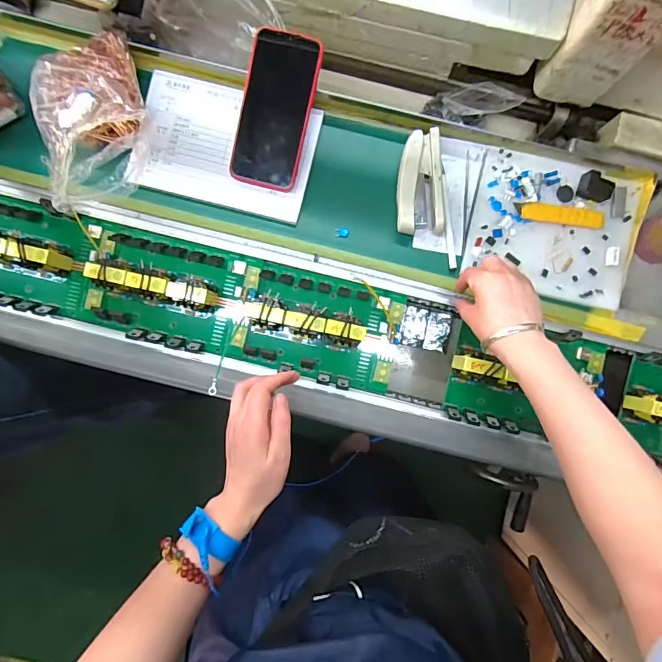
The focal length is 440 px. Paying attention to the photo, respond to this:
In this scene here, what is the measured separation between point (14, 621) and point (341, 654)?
153.0 centimetres

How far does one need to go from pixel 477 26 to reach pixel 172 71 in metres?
0.36

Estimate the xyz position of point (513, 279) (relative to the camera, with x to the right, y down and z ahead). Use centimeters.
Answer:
(17.9, -5.0, 42.7)

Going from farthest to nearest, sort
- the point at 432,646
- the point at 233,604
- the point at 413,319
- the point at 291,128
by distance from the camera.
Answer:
the point at 413,319, the point at 291,128, the point at 233,604, the point at 432,646

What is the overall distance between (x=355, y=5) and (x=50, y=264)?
0.46 m

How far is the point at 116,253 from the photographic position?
1.734 ft

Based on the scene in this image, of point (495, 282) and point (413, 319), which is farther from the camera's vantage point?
point (413, 319)

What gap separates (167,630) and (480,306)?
385 millimetres

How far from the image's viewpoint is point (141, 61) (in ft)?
1.67

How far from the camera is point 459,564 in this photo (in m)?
0.42

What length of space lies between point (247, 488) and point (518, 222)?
1.361 ft

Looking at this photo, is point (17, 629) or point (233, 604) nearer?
point (233, 604)

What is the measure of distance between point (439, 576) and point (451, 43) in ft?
1.95

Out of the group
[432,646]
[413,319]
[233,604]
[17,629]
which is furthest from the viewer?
[17,629]

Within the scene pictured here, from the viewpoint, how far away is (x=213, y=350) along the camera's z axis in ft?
1.74

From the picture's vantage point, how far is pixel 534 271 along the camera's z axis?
1.676 feet

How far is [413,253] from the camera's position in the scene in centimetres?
52.2

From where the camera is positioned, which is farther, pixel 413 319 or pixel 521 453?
pixel 413 319

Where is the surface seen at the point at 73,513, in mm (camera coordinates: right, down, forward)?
(-857, 608, 1451)

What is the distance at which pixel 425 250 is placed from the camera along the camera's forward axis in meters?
0.52

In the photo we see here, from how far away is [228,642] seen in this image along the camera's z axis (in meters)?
0.42

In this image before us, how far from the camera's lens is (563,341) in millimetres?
525

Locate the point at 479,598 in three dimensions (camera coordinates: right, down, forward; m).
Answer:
(0.141, 0.254, 0.414)
